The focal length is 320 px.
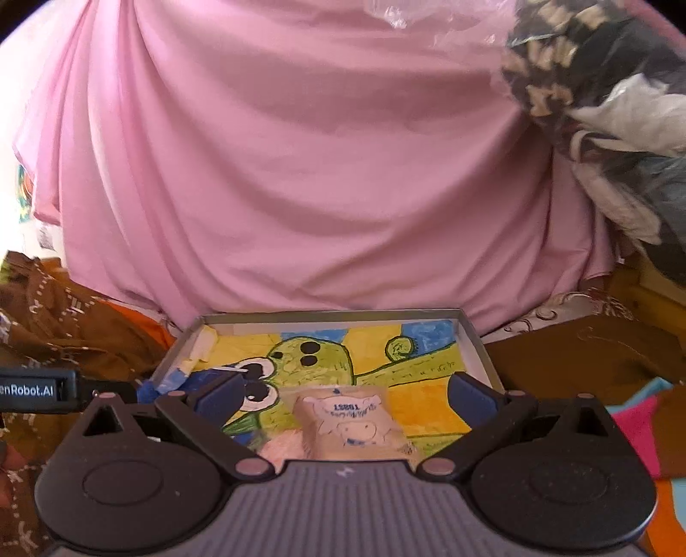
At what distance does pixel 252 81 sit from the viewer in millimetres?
335

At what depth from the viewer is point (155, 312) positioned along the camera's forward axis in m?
0.386

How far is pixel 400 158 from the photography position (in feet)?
1.185

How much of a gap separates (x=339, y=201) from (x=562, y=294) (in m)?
0.301

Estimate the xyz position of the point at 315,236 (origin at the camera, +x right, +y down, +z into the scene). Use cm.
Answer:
(-3.7, -7.3, 37.7)

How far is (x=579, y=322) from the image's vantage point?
27.3 cm

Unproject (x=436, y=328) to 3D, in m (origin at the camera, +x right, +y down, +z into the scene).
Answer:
(0.112, 0.039, 0.383)

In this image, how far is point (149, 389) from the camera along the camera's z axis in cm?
28.1

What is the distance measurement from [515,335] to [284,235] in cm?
30.1

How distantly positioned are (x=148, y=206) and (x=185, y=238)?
7.7 cm

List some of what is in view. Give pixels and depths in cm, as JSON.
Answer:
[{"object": "toast packet", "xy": [350, 422], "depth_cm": 22.5}]

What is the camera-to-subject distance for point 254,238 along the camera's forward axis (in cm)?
38.5

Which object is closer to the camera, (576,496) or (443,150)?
(576,496)

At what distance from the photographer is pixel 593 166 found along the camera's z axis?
233 mm

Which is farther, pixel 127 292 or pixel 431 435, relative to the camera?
pixel 127 292

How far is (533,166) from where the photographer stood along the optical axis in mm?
364

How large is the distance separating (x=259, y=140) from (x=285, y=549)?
1.352 feet

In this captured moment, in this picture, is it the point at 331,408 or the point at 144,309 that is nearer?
the point at 331,408
